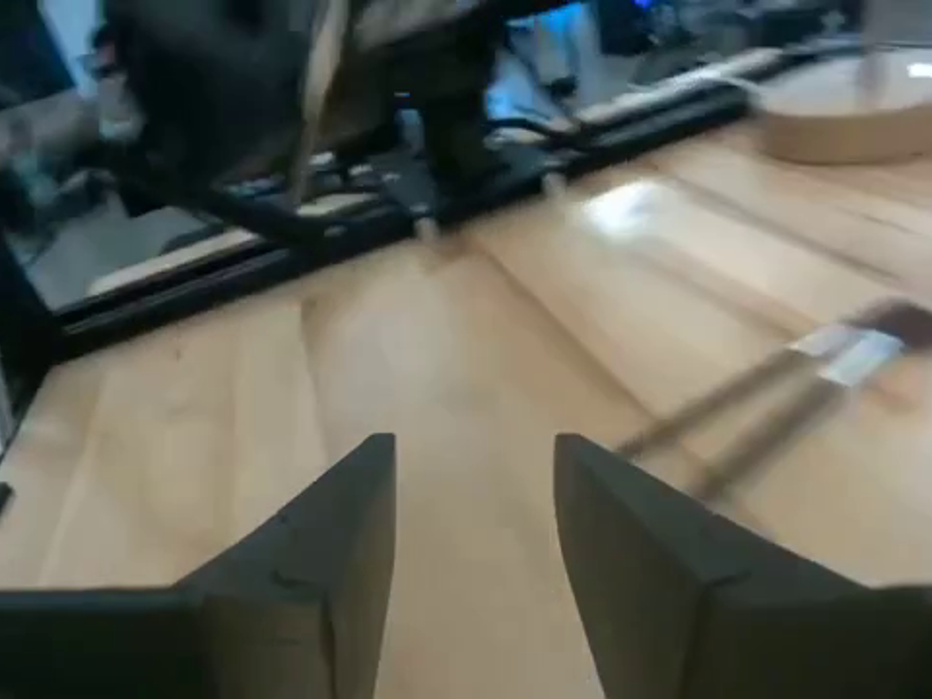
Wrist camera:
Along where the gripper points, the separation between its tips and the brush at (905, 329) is 15.3 cm.
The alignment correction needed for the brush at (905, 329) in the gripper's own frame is 19.2 cm to the right and 2.7 cm down.
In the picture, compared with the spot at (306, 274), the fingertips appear lower.
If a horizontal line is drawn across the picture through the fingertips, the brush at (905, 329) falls above it.
